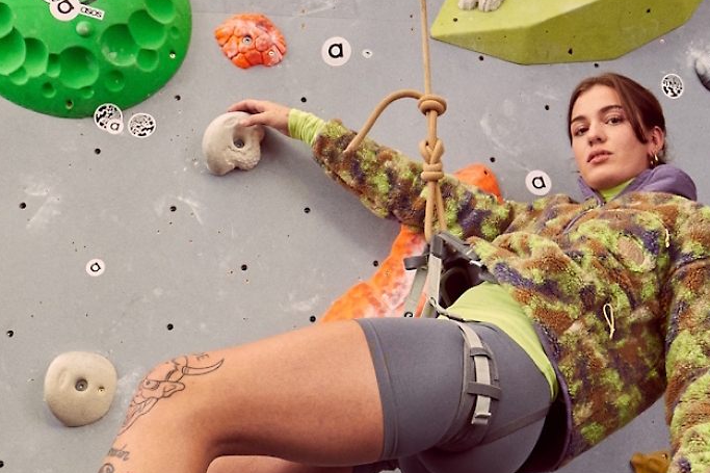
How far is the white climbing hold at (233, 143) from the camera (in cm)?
232.0
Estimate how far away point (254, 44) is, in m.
2.455
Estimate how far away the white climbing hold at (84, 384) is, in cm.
209.4
